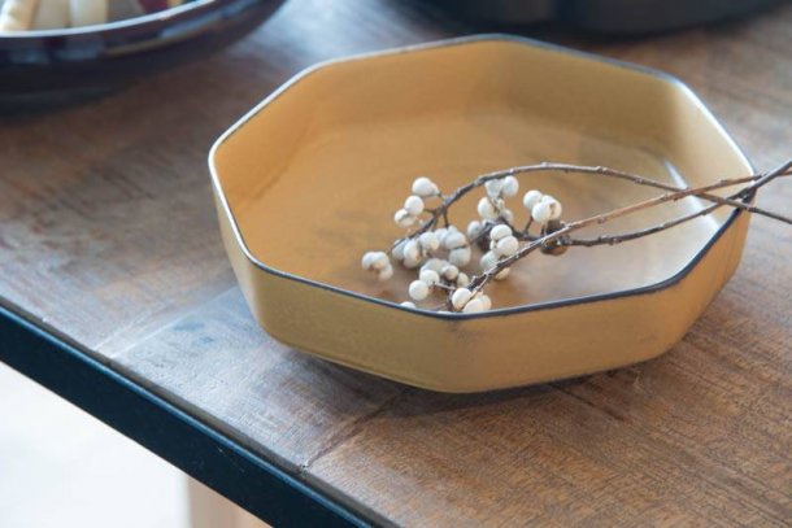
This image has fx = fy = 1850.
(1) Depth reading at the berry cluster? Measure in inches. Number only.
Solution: 29.2
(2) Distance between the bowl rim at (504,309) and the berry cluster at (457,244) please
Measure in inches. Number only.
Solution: 3.9
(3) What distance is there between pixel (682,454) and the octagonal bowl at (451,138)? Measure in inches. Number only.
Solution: 8.8
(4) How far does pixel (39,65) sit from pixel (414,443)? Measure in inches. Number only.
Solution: 10.2
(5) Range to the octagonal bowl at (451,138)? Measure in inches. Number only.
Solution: 33.0
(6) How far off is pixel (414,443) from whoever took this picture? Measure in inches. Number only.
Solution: 26.7
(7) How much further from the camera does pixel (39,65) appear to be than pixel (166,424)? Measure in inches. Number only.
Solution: 4.2
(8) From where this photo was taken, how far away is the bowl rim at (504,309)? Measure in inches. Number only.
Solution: 25.4
